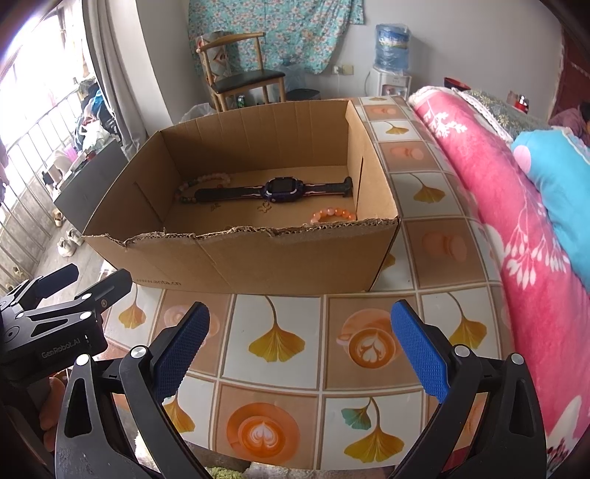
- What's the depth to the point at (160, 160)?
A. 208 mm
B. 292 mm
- B.
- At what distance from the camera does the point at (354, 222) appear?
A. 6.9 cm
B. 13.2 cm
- B.
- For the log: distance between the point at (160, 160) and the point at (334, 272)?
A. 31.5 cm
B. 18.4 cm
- A.
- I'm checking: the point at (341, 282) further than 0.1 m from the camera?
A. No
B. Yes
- B.
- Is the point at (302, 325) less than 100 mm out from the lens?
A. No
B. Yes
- A.
